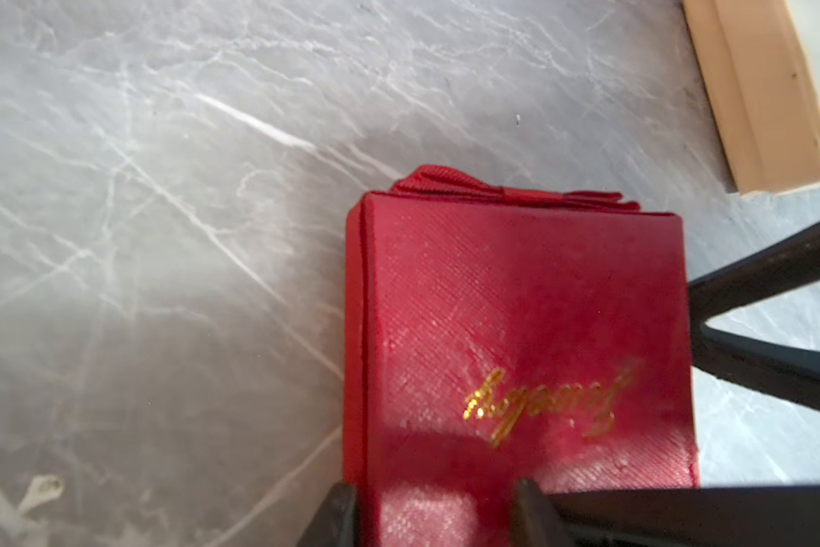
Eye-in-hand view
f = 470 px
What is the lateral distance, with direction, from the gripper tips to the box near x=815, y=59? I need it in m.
Right 0.130 m.
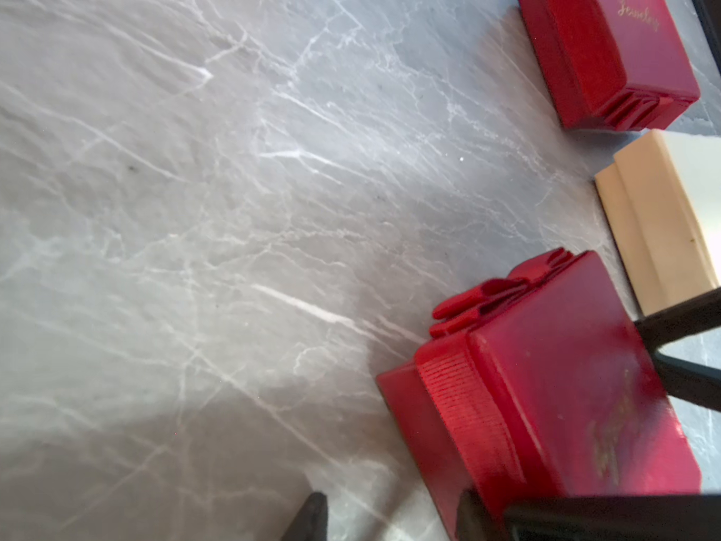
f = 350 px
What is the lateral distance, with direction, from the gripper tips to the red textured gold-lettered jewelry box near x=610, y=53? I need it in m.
Right 0.102 m.
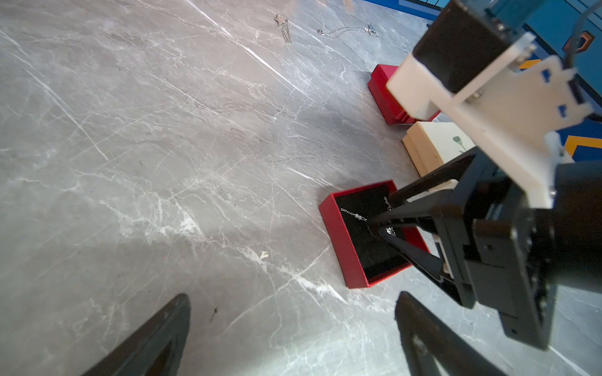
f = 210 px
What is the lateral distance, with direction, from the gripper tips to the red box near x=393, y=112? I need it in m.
Right 0.144 m.
